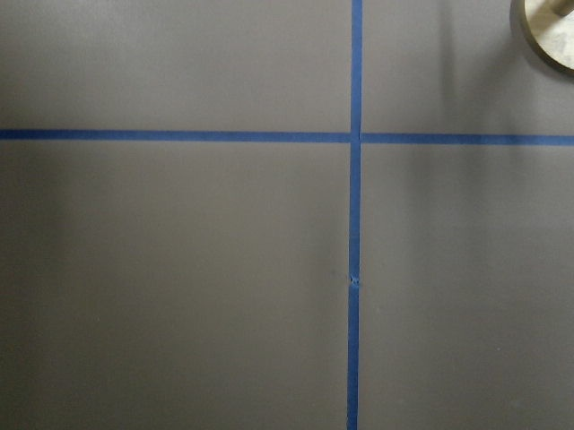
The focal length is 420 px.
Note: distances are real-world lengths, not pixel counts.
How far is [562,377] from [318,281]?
24.2 centimetres

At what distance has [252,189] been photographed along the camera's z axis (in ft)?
1.281

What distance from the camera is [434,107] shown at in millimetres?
389

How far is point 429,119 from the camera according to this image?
0.389 meters

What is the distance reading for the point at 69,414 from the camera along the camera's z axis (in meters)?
0.388

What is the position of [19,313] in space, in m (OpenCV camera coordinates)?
(-0.252, 0.091, 0.391)

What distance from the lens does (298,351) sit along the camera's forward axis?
38.7 centimetres

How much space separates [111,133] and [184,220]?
10.8cm

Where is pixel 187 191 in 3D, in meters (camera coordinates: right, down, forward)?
(-0.093, -0.025, 0.391)

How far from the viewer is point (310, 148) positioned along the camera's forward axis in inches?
15.37

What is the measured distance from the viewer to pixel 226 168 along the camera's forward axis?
1.284ft

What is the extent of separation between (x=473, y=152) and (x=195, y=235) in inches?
10.64

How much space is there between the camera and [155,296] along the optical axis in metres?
0.390

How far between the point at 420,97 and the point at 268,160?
0.153 meters

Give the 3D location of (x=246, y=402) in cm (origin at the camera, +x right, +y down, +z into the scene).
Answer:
(-3.8, 17.2, 38.7)

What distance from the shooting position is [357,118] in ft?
1.280

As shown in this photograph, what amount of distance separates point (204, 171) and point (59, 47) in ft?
0.601

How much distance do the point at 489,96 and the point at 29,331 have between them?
0.484 m
